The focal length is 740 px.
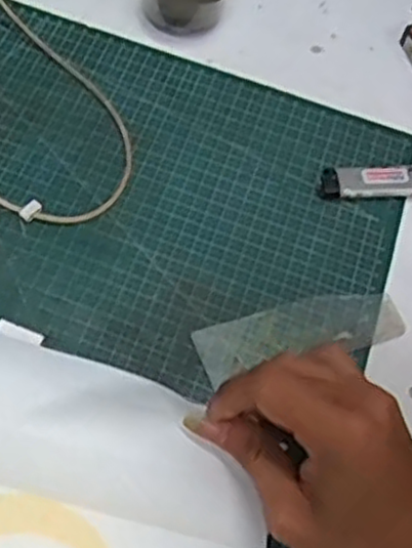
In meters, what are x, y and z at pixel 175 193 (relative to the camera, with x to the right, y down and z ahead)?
(-0.020, -0.052, 0.477)

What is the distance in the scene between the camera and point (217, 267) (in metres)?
0.46

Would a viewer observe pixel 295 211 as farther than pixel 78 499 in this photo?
Yes

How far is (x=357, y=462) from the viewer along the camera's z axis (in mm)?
325

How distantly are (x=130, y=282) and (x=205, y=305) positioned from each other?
0.05 meters

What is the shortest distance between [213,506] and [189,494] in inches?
0.55

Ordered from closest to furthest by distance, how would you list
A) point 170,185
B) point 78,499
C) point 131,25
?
point 78,499
point 170,185
point 131,25

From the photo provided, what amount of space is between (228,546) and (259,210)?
0.21 m

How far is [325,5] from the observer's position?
1.913ft

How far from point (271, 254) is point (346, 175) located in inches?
3.06

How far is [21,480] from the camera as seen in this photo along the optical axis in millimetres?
349

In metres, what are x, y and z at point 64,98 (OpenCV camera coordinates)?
(-0.098, -0.121, 0.501)

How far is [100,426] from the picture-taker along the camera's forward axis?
0.36 meters

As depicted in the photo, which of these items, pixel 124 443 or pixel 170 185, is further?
pixel 170 185

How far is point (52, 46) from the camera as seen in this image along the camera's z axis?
0.52 metres

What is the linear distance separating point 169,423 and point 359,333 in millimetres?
144

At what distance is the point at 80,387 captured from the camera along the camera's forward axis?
14.00 inches

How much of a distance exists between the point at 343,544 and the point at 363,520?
0.045 ft

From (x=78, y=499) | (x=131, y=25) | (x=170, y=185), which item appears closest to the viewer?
(x=78, y=499)

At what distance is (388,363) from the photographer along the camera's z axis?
0.45 m

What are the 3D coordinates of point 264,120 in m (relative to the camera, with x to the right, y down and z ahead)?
(0.040, -0.106, 0.515)

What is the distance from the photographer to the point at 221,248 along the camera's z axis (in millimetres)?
465
